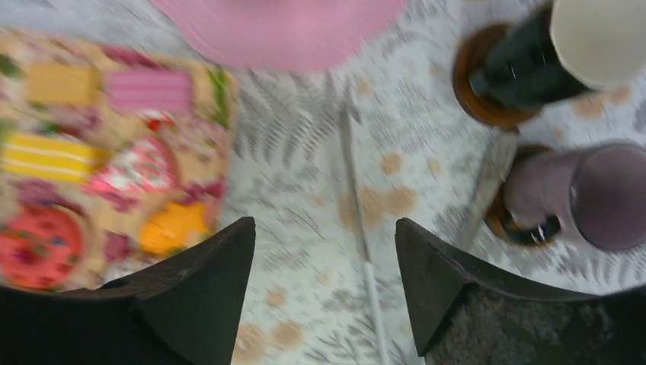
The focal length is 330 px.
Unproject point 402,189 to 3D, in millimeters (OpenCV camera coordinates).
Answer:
(77, 3, 332)

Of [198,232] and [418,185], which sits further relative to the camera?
[418,185]

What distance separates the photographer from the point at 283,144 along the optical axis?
0.32m

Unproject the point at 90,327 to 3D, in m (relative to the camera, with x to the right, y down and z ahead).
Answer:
(-0.036, 0.022, 0.050)

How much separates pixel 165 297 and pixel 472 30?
1.246ft

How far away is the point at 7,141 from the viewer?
259mm

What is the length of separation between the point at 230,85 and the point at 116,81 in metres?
0.09

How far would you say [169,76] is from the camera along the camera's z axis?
27.5 centimetres

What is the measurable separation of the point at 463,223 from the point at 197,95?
11.42 inches

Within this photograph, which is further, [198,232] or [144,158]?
[198,232]

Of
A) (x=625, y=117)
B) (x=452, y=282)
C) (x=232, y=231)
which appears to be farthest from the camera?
(x=625, y=117)

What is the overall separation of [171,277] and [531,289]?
83mm

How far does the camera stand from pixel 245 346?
12.29 inches

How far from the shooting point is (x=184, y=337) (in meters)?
0.08

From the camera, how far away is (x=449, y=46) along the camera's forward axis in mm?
338

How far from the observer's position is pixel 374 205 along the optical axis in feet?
1.08

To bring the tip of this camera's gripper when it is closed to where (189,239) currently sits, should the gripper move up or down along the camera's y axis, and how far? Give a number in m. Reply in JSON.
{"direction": "down", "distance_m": 0.029}

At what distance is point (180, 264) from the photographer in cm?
9.1

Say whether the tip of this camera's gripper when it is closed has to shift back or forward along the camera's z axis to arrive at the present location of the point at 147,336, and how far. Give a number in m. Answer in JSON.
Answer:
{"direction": "back", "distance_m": 0.087}

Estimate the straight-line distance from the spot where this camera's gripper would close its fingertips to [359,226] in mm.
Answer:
181

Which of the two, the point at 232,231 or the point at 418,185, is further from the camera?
the point at 418,185

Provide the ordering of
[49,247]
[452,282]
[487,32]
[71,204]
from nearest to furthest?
[452,282] → [49,247] → [71,204] → [487,32]

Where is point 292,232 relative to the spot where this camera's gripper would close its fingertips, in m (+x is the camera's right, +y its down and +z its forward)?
(-0.032, 0.026, 0.169)

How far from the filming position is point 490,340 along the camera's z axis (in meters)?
0.06

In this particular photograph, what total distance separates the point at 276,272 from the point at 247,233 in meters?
0.19

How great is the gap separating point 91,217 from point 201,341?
10.53 inches

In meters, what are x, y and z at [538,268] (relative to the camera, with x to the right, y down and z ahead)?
(0.228, 0.088, 0.350)
